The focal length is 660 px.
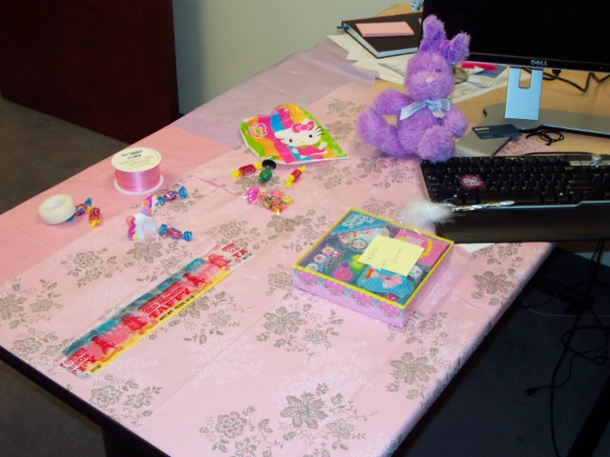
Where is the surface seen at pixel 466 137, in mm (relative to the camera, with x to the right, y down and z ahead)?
(328, -184, 1334)

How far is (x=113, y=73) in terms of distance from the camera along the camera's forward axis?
2623 mm

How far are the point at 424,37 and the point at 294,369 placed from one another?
644mm

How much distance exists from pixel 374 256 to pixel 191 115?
62 cm

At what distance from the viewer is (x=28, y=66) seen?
113 inches

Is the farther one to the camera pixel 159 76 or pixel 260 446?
pixel 159 76

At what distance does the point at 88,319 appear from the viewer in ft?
3.01

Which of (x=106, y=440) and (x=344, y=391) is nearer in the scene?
(x=344, y=391)

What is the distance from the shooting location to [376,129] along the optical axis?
49.3 inches

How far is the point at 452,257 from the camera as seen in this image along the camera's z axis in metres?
1.04

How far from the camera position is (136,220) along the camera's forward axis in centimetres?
106

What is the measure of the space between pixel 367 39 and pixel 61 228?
97cm

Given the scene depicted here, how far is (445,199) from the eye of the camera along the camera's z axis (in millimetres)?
1125

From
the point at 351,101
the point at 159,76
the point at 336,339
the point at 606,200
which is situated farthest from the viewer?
the point at 159,76

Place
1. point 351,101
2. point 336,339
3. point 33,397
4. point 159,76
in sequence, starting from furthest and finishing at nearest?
point 159,76 > point 33,397 > point 351,101 > point 336,339

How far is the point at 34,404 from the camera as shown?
175 cm

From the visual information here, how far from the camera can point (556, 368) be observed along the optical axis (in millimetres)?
1843

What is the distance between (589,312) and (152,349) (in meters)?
1.56

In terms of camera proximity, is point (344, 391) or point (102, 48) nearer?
point (344, 391)

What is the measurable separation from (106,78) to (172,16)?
17.9 inches

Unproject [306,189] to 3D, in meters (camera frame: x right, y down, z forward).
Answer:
(0.00, -0.07, 1.19)

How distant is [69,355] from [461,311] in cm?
54

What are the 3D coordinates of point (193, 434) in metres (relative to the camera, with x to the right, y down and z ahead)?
(-0.13, 0.24, 0.77)
